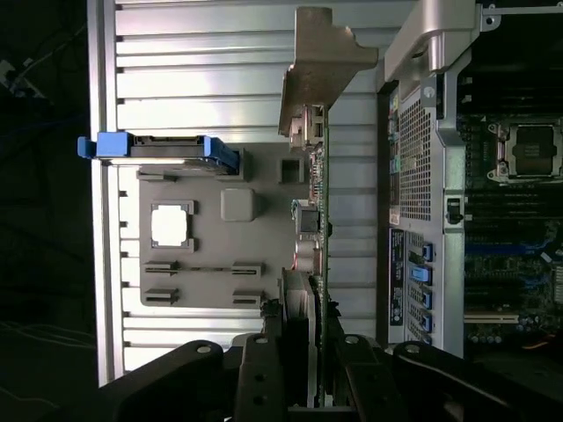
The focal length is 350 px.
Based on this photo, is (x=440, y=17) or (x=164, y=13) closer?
(x=440, y=17)

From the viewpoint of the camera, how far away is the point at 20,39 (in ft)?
4.336

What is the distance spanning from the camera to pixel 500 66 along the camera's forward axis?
15.47 inches

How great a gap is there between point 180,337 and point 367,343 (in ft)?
1.308

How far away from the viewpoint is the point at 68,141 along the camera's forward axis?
1.298 meters

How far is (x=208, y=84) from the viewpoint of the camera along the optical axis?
44.0 centimetres

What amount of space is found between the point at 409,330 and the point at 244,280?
206 millimetres

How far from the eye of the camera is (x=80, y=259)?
4.280 feet

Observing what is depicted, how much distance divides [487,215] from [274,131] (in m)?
0.277

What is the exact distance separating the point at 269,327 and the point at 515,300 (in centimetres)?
41.3

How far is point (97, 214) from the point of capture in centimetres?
45.2

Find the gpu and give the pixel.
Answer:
[320, 228]

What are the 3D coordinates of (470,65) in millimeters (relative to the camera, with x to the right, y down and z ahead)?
(214, -170, 388)

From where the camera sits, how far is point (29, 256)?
1327 millimetres

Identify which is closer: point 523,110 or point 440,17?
point 440,17

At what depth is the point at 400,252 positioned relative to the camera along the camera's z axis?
417 mm

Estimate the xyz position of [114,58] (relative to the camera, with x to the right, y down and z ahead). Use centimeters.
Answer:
(-21.6, -20.4, 44.6)

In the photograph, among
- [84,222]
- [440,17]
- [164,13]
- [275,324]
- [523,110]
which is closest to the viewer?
[275,324]
